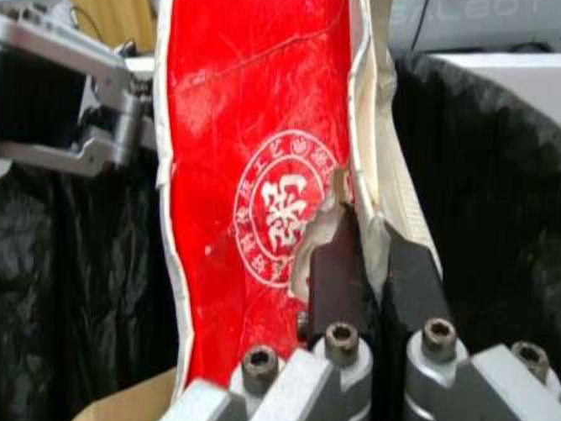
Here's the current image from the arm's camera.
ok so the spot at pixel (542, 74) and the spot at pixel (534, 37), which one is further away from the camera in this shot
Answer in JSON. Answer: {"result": "spot at pixel (534, 37)"}
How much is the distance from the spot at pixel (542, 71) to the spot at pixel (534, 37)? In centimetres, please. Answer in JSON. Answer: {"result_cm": 61.9}
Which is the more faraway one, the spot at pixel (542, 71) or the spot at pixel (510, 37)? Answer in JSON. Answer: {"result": "spot at pixel (510, 37)"}
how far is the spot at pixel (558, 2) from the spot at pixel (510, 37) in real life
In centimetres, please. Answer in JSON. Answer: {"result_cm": 9.9}
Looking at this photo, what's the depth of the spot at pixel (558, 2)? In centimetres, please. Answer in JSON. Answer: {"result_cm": 78.9}
